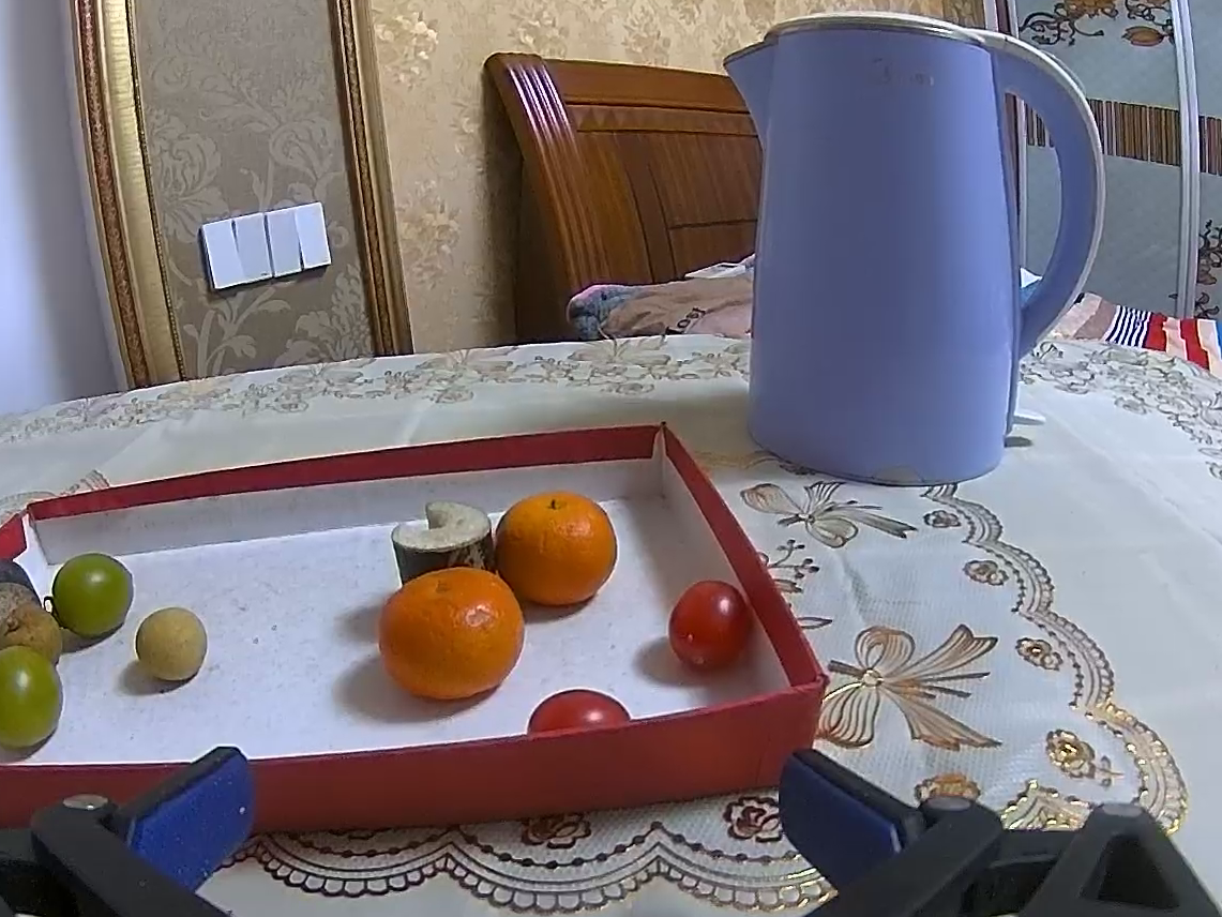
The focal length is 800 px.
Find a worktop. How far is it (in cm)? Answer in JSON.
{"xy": [1074, 630], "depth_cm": 23.7}
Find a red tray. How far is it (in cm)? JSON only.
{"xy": [540, 792], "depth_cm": 19.1}
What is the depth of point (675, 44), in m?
1.339
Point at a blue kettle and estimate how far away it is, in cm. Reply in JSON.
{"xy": [879, 257], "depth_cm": 32.5}
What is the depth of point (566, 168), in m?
1.150
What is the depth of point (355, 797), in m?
0.187
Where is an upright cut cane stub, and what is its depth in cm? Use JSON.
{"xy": [446, 543], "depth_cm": 26.3}
